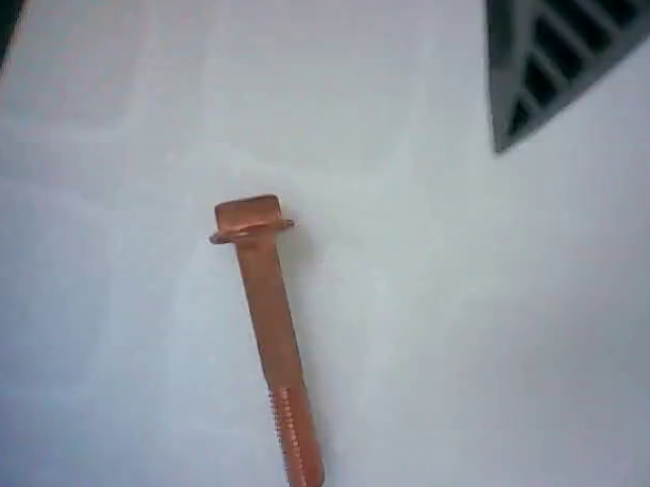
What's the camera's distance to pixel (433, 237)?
25.7cm
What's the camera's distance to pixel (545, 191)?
25.8cm
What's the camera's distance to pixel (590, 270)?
25.3cm
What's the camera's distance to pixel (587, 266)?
25.4cm
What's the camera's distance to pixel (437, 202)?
25.9cm
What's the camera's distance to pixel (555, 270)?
25.4cm
